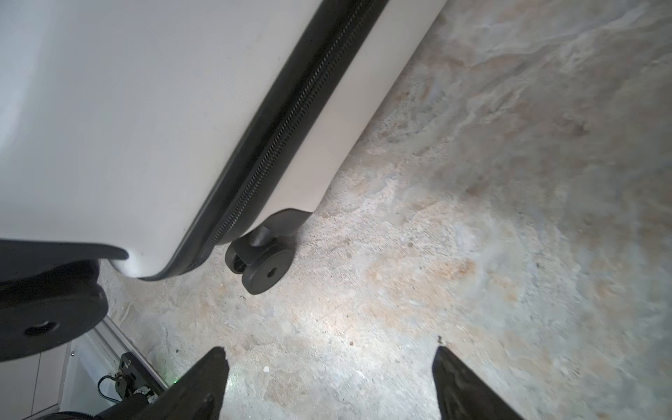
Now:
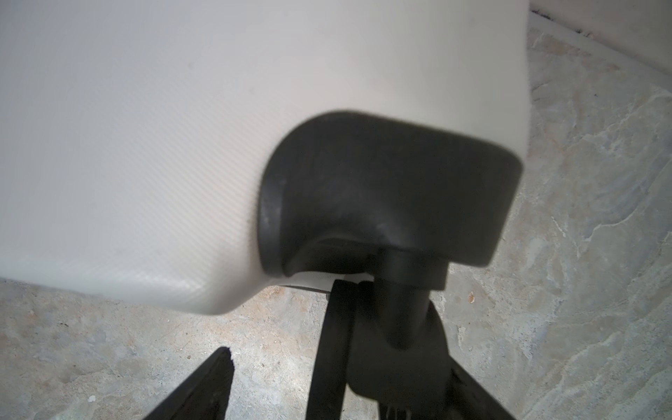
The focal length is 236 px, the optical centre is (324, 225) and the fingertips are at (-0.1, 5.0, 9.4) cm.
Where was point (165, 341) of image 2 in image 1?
[326, 322]
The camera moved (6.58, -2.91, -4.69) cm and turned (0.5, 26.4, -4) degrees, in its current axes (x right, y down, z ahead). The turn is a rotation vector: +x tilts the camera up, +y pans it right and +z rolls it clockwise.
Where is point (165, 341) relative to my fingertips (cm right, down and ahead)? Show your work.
In image 1: (326, 322)
Lens distortion: small
With the camera's turn undone = (326, 322) rotated by (-0.5, -26.4, 4) degrees = (201, 332)
Disparity in x = 201 - 165 = 36 px
Pixels from centre = 201 - 324 = -123 px
Depth = (focal length · move right - pixels from centre · move ahead) / disparity = (236 · 6.58 - (-123) · (-4.69)) / 36 = (1552.88 - 576.87) / 36 = 976.01 / 36 = 27.1 cm
Right of the camera ≈ -18.2 cm
Down from the camera ≈ 12.3 cm
Offset = (right, down, depth) - fingertips = (-18.2, 12.3, 27.1) - (-0.1, 5.0, 9.4) = (-18.1, 7.3, 17.7) cm
Is that point where the fingertips would close? no
